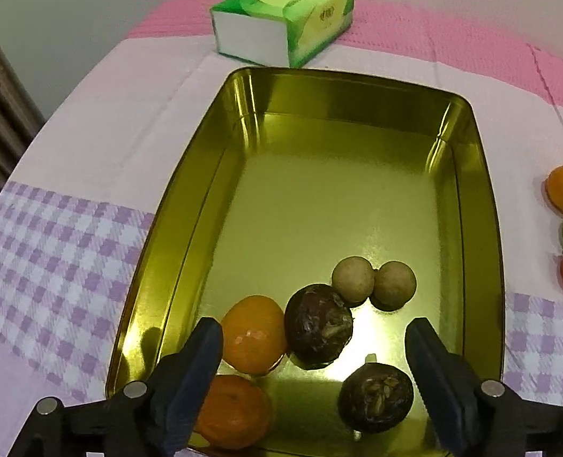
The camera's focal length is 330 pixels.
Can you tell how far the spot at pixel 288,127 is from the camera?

9.9 inches.

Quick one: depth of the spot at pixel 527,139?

9.4 inches.

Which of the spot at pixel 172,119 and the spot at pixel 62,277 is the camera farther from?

The spot at pixel 172,119.

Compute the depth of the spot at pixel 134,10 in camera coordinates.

18.9 inches.

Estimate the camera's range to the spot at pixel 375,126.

9.7 inches.

